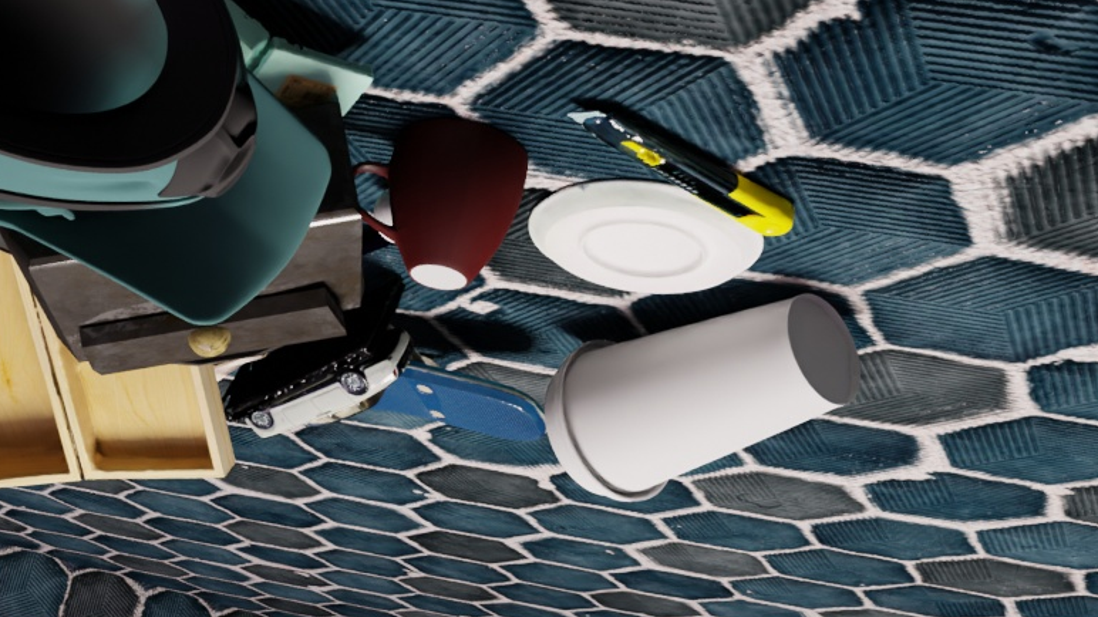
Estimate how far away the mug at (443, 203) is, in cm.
82.0
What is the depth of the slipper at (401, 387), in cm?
114.4
